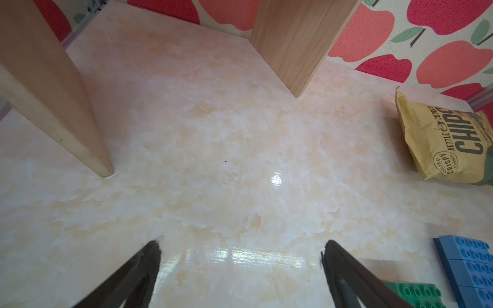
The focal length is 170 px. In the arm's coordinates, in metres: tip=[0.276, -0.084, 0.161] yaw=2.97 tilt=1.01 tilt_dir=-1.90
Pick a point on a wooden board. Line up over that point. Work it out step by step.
Wooden board: at (298, 28)
Where the gripper would land: (216, 253)
Gap right in the image ≈ 0.123 m
Gap up in the image ≈ 0.354 m
Image right, in the arm's axes = (cos(yaw), sin(yaw)) = (cos(2.97), sin(2.97)) = (-0.985, 0.171)
Image up, in the arm's axes = (-sin(yaw), cos(yaw)) = (-0.171, -0.985)
Move = gap right × image right + gap up × image up = 0.123 × (-0.985, 0.171) + 0.354 × (-0.171, -0.985) = (-0.182, -0.328) m
Goal = tip + move = (0.276, -0.084) + (-0.182, -0.328) = (0.094, -0.412) m
Length of the move = √((-0.182)² + (-0.328)²) = 0.375 m
Lined up to begin with (within 0.02 m)? 0.375 ≥ 0.02, so no
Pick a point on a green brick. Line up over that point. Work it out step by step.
Green brick: at (422, 295)
Where the gripper would land: (216, 253)
Gap right in the image ≈ 0.250 m
Gap up in the image ≈ -0.044 m
Image right, in the arm's axes = (cos(yaw), sin(yaw)) = (cos(2.97), sin(2.97)) = (-0.985, 0.171)
Image up, in the arm's axes = (-sin(yaw), cos(yaw)) = (-0.171, -0.985)
Move = gap right × image right + gap up × image up = 0.250 × (-0.985, 0.171) + (-0.044) × (-0.171, -0.985) = (-0.239, 0.086) m
Goal = tip + move = (0.276, -0.084) + (-0.239, 0.086) = (0.037, 0.002) m
Length of the move = √((-0.239)² + 0.086²) = 0.254 m
Lined up to begin with (within 0.02 m)? 0.254 ≥ 0.02, so no
